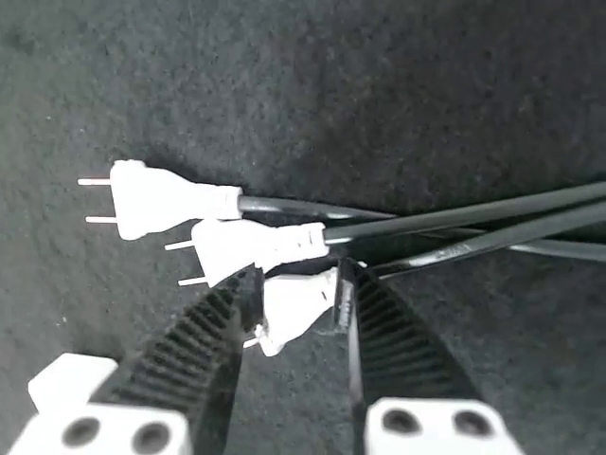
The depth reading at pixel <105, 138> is 14.2 centimetres.
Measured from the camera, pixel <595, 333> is 10.8 centimetres away.
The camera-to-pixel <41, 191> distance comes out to 16.1 centimetres.
